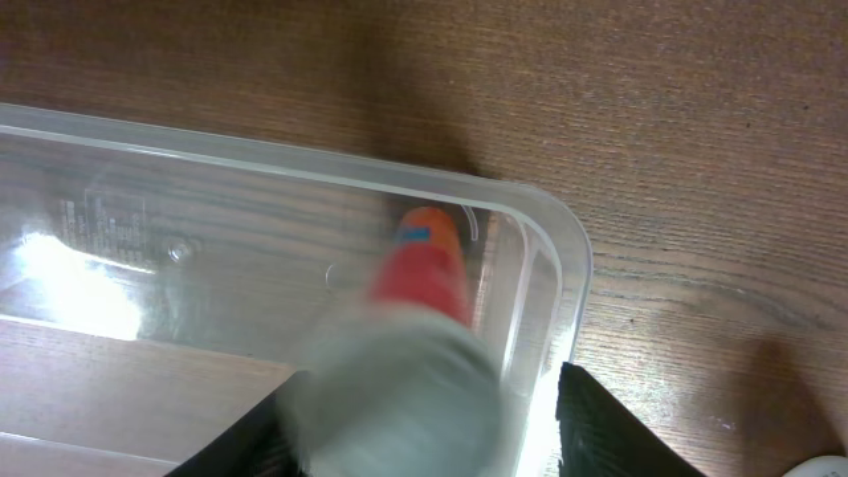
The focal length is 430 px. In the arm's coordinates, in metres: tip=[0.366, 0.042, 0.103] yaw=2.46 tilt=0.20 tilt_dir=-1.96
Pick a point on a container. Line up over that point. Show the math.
Container: at (192, 240)
Where the gripper would land: (419, 394)
Error right in the picture ≈ -0.120 m
Error up in the picture ≈ 0.004 m
Picture right, in the arm's axes = (cos(yaw), sin(yaw)) = (cos(2.46), sin(2.46)) = (-0.777, 0.630)
Picture up, in the arm's axes = (-sin(yaw), cos(yaw)) = (-0.630, -0.777)
Move = error right × picture right + error up × picture up = -0.120 × (-0.777, 0.630) + 0.004 × (-0.630, -0.777) = (0.091, -0.079) m
Target = tip + move = (0.366, 0.042) + (0.091, -0.079) = (0.457, -0.037) m
Distance to move = √(0.091² + (-0.079)²) = 0.121 m
Already lined up (within 0.02 m)? 0.121 ≥ 0.02, so no
